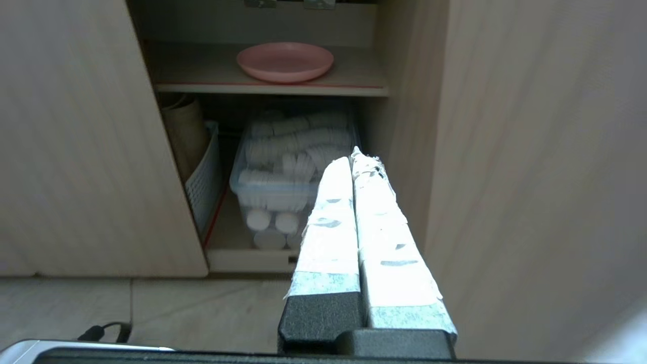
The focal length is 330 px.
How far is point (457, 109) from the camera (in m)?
0.360
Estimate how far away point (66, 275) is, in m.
0.803
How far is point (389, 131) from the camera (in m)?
0.607
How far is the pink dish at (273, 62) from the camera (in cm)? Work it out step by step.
Physical size ≈ 19.2 cm
Opposite edges: (238, 62), (332, 62)
Apparent size = 332 - 238 = 94 px
Distance from the camera = focal length · physical size / apparent size = 330 · 19.2 / 94 = 67.4 cm
